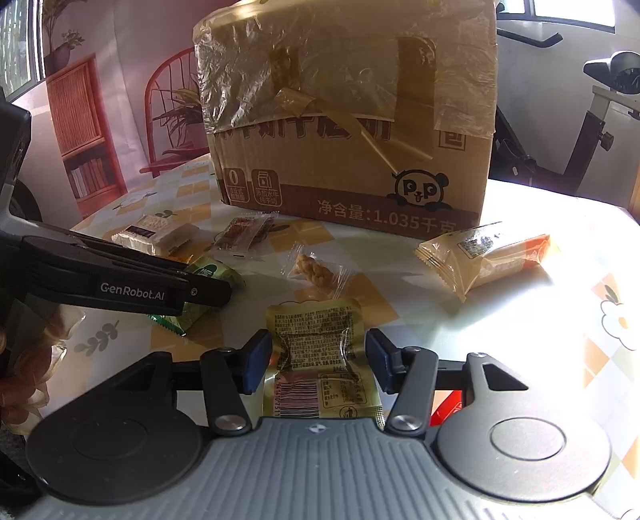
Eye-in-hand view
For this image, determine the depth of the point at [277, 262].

Approximately 0.247 m.

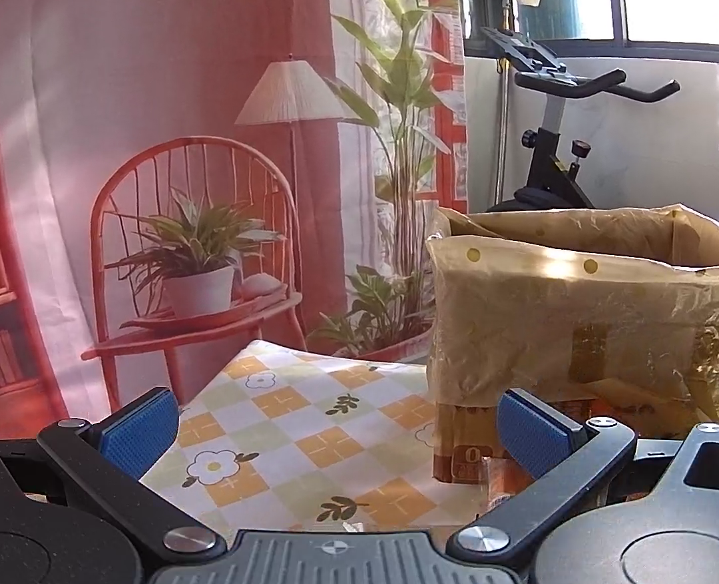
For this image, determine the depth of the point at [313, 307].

Approximately 1.061 m.

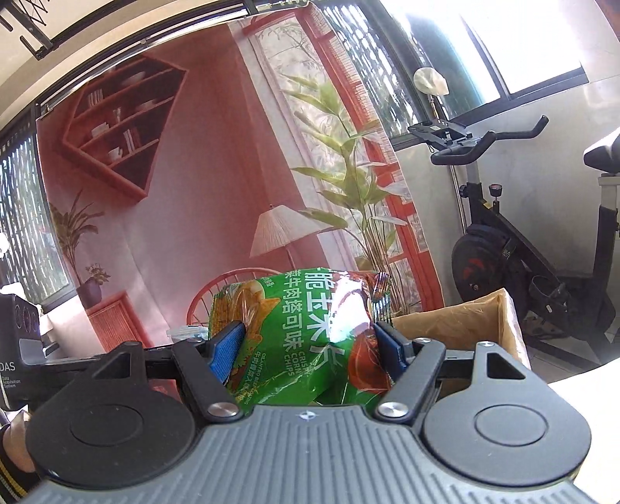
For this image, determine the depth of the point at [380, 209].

Approximately 0.964 m.

